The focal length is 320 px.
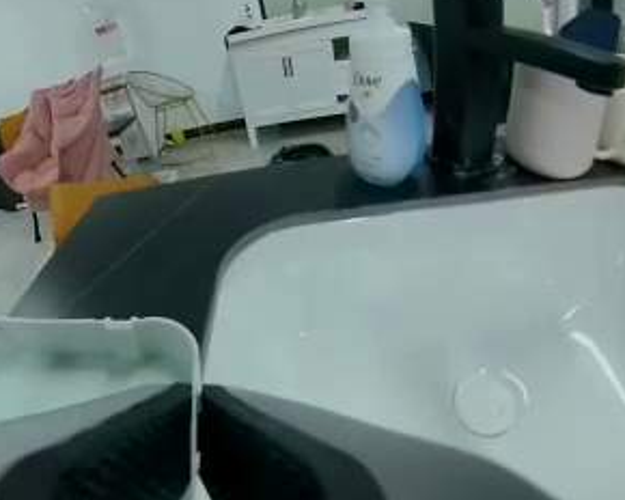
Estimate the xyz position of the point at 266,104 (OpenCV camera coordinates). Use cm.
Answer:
(-27.4, -98.5, 208.0)

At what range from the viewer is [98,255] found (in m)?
0.243

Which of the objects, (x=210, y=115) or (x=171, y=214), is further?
(x=210, y=115)

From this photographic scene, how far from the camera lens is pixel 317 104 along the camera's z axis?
2.134 meters

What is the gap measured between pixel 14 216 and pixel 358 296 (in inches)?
114.28

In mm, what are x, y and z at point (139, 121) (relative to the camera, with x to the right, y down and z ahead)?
(-1290, -1008, 2133)

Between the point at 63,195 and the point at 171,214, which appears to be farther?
the point at 63,195

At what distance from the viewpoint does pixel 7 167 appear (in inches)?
49.88

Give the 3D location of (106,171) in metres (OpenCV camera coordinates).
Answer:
(-1.244, -0.491, 1.684)

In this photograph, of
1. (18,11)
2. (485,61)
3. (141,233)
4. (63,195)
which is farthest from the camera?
(18,11)

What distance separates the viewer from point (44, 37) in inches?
69.61

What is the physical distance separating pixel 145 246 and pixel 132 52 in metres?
2.696

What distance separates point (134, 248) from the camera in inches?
9.73

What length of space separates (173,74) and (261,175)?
253.8 centimetres

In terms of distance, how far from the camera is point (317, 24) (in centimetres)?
181.3

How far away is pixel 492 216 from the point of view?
0.269 meters

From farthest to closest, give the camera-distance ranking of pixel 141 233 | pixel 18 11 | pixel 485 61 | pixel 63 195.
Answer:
1. pixel 18 11
2. pixel 63 195
3. pixel 141 233
4. pixel 485 61

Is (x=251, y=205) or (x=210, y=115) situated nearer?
(x=251, y=205)

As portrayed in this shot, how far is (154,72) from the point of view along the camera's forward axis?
217.8 cm

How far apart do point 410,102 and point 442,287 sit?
153mm

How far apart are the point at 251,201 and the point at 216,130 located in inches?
102.32

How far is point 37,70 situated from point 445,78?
329.9 centimetres

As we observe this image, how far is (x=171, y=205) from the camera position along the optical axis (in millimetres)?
296
